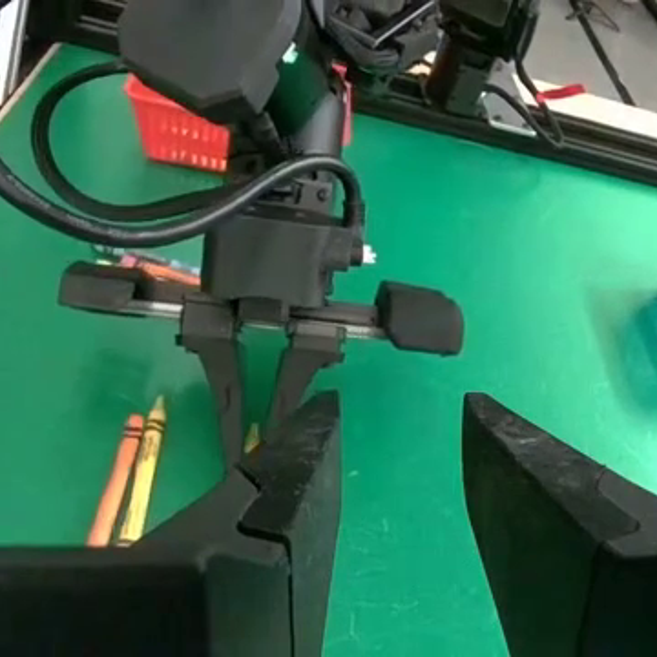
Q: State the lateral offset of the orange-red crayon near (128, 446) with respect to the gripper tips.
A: 120 millimetres to the left.
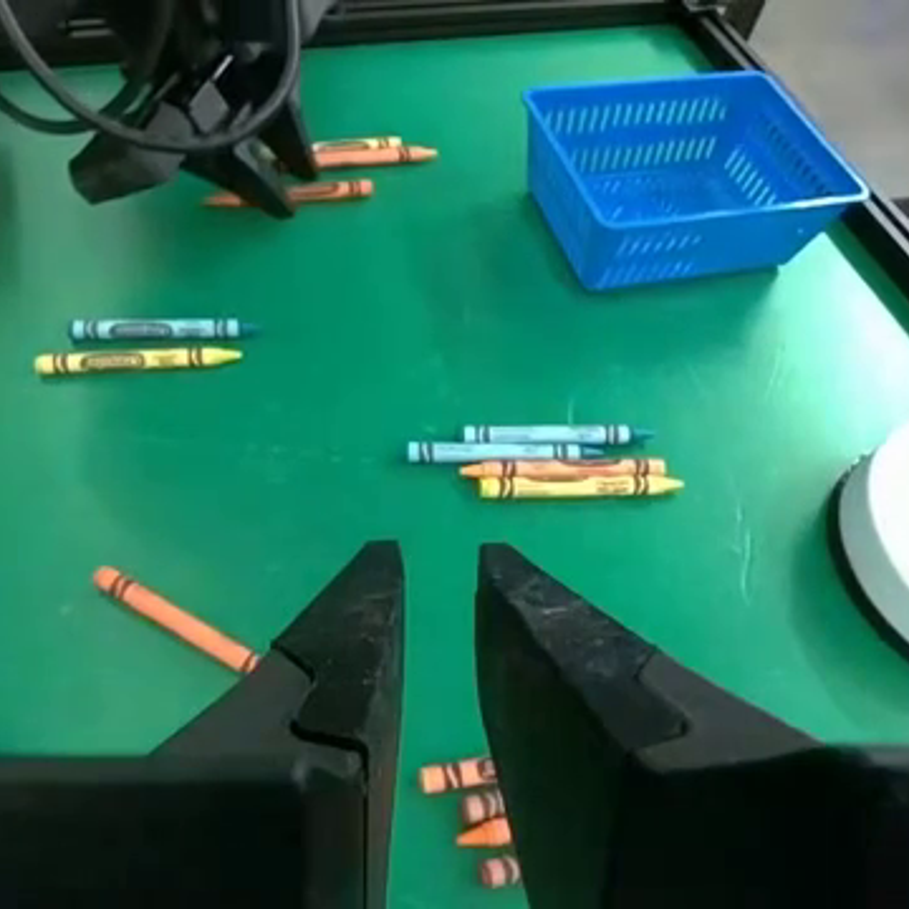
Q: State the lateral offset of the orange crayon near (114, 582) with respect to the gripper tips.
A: 111 millimetres to the left.
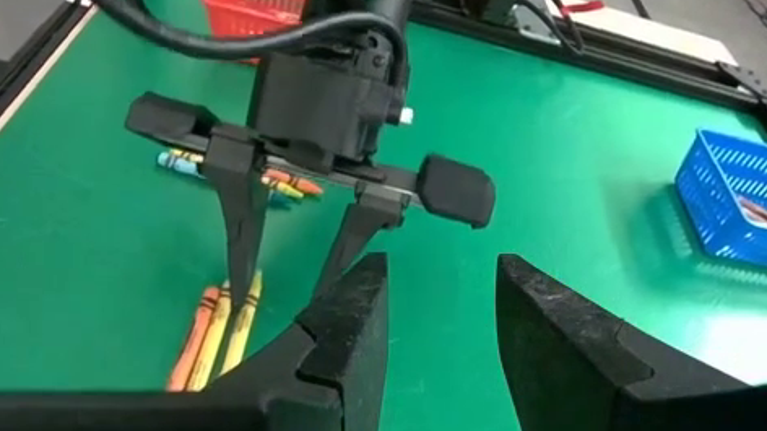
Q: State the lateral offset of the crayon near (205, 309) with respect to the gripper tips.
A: 118 millimetres to the left.
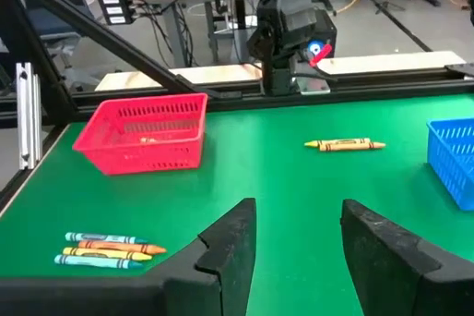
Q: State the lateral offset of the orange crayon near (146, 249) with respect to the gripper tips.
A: 144 millimetres to the left.
